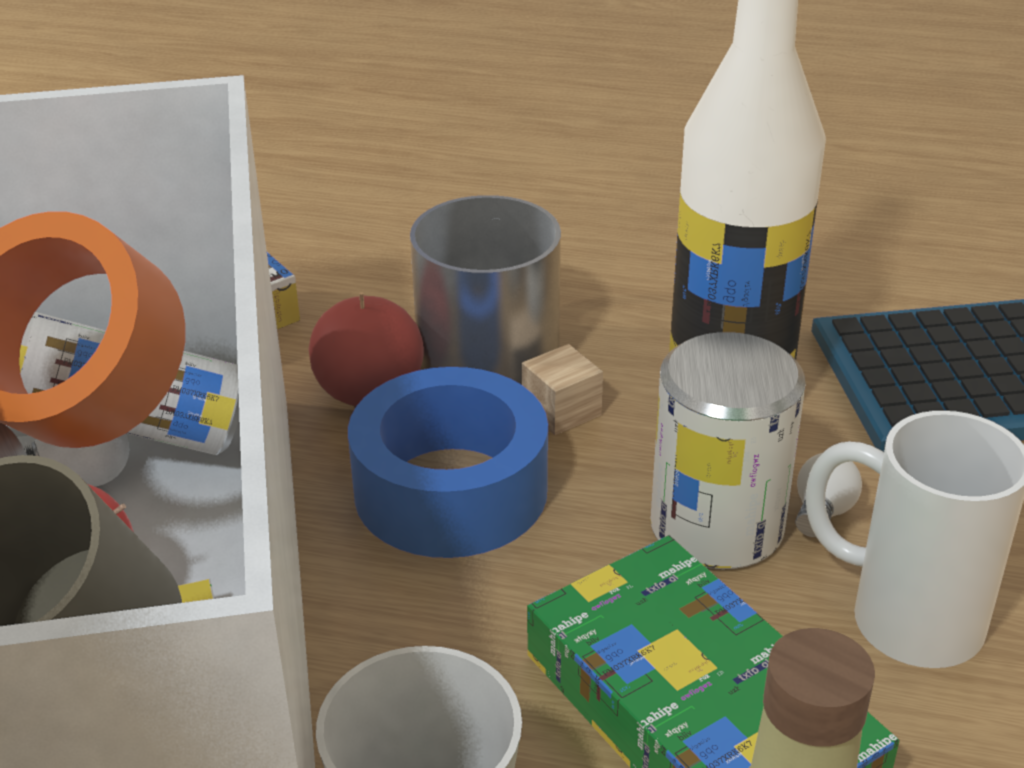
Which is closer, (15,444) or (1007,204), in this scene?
(15,444)

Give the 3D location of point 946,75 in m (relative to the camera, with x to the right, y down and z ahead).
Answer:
(0.387, -0.274, 1.266)

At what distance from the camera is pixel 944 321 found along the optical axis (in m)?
0.926

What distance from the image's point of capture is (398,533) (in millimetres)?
776

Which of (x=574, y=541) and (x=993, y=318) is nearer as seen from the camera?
(x=574, y=541)

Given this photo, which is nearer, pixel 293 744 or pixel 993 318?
pixel 293 744

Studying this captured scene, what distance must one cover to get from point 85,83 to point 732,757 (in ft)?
2.996

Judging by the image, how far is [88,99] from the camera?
0.744 metres

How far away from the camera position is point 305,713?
0.619 metres

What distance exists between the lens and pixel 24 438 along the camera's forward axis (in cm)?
86.0

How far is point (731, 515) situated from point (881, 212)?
42.1 cm

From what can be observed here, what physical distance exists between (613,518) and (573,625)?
0.126 m

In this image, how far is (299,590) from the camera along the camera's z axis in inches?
28.68

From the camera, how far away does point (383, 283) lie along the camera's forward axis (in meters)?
1.000

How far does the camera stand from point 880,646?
0.718 meters

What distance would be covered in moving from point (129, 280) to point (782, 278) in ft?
1.162

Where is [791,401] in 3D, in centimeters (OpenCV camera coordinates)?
(14.0, 0.9, 71.1)
